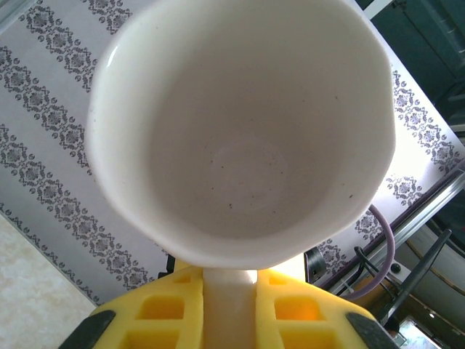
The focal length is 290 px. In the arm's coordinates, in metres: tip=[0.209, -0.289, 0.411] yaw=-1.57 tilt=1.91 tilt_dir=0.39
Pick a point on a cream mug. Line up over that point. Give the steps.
Cream mug: at (240, 134)
Going straight down, the gripper lands at: (230, 281)
Offset right in the picture ≈ -0.037 m, after correcting for the viewing angle (in raw pixels, the point is right of the landing spot)
Offset up in the picture ≈ 0.033 m
Picture right, in the arm's axes = (cos(yaw), sin(yaw)) = (cos(-1.57), sin(-1.57)) = (0.001, -1.000)
Picture up, in the arm's axes = (-sin(yaw), cos(yaw)) = (1.000, 0.001)
Move = offset right × picture right + offset up × picture up = -0.037 × (0.001, -1.000) + 0.033 × (1.000, 0.001) = (0.033, 0.037) m
Target = tip + move = (0.209, -0.289) + (0.033, 0.037) = (0.242, -0.252) m
Length of the move = √(0.033² + 0.037²) = 0.050 m
Already lined up (within 0.02 m)? 0.050 ≥ 0.02, so no
